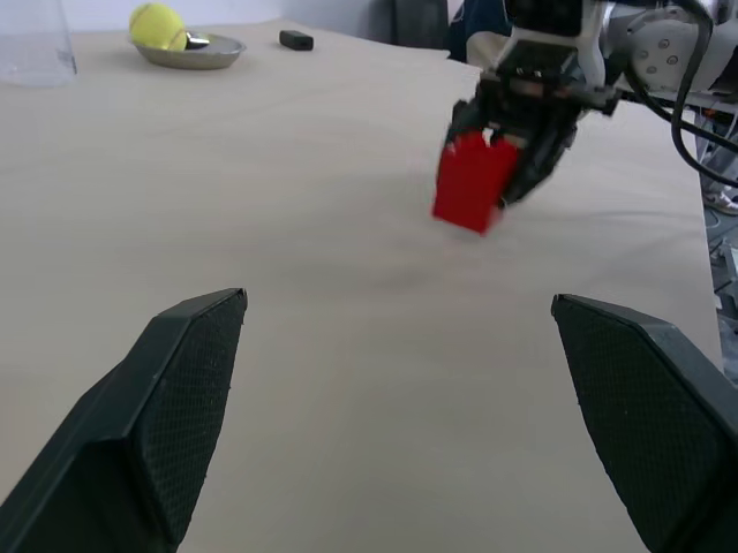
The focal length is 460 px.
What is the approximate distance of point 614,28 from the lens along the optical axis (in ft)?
0.977

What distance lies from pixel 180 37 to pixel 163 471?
2.076 feet

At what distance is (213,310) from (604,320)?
0.072m

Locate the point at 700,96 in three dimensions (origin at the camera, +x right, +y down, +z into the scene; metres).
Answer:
(0.232, -0.128, 0.314)

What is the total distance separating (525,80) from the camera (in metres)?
0.272

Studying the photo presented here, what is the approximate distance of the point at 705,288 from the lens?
0.306m

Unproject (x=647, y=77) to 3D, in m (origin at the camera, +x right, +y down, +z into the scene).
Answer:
(0.187, -0.135, 0.301)

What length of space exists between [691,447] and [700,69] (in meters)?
0.325

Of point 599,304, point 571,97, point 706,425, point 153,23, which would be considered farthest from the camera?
point 153,23

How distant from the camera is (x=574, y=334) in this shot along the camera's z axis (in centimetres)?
9.4

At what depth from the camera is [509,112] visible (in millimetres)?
284

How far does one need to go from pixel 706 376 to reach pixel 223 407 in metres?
0.082

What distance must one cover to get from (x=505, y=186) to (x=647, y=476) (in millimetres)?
215

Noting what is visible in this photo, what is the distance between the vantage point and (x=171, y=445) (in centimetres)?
6.5

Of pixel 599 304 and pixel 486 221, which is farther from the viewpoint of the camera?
pixel 486 221

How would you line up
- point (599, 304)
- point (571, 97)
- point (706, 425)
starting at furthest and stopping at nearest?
point (571, 97), point (599, 304), point (706, 425)

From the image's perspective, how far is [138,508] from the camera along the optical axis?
0.062 meters

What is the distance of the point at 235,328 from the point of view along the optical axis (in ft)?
0.319

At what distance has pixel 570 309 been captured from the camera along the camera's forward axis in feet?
0.313

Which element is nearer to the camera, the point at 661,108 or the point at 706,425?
the point at 706,425

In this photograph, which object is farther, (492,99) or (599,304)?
(492,99)

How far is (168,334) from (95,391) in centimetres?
1.3

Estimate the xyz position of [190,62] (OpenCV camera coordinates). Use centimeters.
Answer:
(-22.5, -27.2, 56.8)
